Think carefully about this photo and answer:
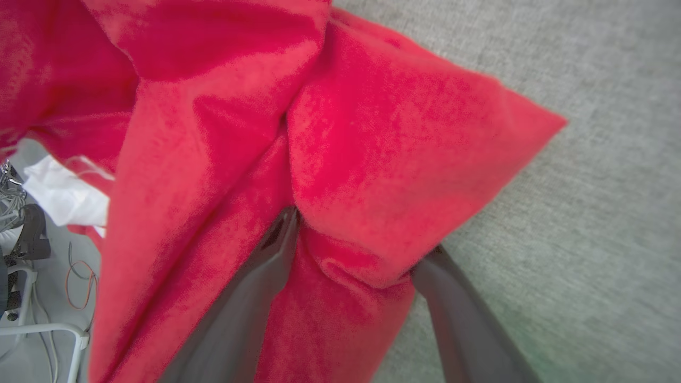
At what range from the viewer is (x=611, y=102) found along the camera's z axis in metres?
0.060

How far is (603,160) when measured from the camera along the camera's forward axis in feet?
0.201

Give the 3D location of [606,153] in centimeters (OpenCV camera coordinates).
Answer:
(6.6, -0.9, 6.1)

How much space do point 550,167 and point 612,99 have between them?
2.0 cm

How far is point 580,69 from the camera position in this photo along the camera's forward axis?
0.062 meters

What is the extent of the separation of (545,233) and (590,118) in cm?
3.1

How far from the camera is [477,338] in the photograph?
6.0cm

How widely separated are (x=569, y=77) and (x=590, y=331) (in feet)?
0.218

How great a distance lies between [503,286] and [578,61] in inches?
2.45

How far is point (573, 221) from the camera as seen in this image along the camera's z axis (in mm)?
65

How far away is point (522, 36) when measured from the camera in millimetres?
67

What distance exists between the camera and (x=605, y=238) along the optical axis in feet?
0.205

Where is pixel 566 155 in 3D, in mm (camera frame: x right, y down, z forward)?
(59, -9, 65)

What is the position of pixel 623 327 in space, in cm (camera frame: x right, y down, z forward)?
(7.4, 3.5, 6.2)

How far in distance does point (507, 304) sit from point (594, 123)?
0.053m

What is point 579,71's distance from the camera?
0.202 feet

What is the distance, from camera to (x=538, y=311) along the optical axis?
70 mm

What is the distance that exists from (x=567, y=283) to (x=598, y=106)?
0.046 m
